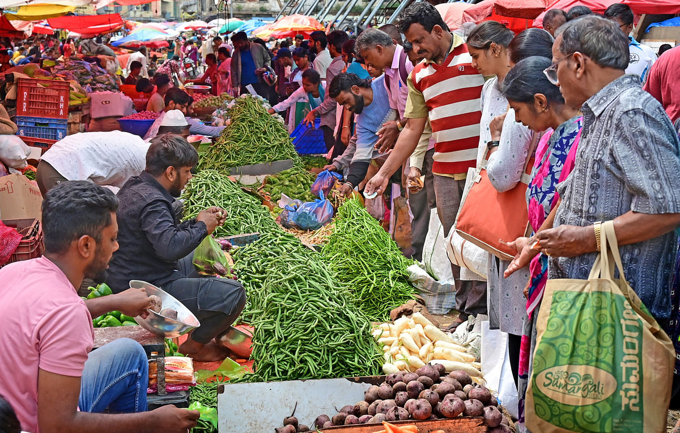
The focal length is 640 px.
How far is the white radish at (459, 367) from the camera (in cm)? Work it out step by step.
Opposite edges: (429, 362), (481, 373)
True size ≈ 33.2 cm
Apparent size = sqrt((481 - 429)^2 + (373 - 362)^2) = 53 px
Depth = focal length * true size / apparent size = 640 * 33.2 / 53 = 400.9 cm
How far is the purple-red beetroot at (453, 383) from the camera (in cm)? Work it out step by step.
Opposite edges: (443, 378), (462, 389)
True size ≈ 10.6 cm
Apparent size = sqrt((462 - 443)^2 + (389 - 378)^2) = 22 px
Depth = focal length * true size / apparent size = 640 * 10.6 / 22 = 308.4 cm
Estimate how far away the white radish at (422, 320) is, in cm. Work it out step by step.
Opposite edges: (418, 311), (434, 325)
True size ≈ 15.6 cm
Apparent size = sqrt((434 - 418)^2 + (325 - 311)^2) = 21 px
Depth = focal length * true size / apparent size = 640 * 15.6 / 21 = 475.4 cm
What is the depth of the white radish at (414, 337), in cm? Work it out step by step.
Opposite edges: (404, 329), (421, 346)
True size ≈ 16.5 cm
Apparent size = sqrt((421 - 404)^2 + (346 - 329)^2) = 24 px
Depth = focal length * true size / apparent size = 640 * 16.5 / 24 = 440.0 cm
